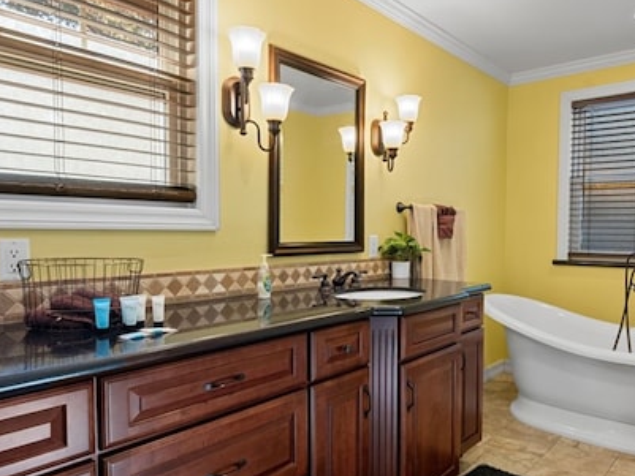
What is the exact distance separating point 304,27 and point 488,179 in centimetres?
205

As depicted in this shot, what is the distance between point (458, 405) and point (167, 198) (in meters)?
1.54

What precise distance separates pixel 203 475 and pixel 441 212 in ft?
7.02

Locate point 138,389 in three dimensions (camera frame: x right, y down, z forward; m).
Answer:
(-0.40, 0.35, 1.14)

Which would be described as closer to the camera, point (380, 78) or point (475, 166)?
point (380, 78)

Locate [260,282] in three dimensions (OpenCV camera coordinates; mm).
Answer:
(-216, 176, 1923)

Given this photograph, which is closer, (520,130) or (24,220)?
(24,220)

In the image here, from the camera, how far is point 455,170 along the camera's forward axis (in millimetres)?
3316

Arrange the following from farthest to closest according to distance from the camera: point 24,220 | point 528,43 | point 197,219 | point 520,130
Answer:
point 520,130 > point 528,43 > point 197,219 > point 24,220

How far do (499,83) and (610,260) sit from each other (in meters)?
1.64

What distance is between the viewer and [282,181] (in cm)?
218

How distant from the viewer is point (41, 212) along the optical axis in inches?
60.0

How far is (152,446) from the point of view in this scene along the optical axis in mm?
1160

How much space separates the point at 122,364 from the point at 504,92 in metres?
3.71

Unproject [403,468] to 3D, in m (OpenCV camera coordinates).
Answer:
(0.34, 0.90, 1.81)

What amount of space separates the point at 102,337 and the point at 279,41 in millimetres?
1505

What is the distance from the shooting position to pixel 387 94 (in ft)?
9.09

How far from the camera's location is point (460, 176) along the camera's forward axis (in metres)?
3.37

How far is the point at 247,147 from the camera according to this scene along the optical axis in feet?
6.76

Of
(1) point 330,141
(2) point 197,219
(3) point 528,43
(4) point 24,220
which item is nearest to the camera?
(4) point 24,220

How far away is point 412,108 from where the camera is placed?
2.63 meters

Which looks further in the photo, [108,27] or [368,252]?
[368,252]

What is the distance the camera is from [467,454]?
2.51m
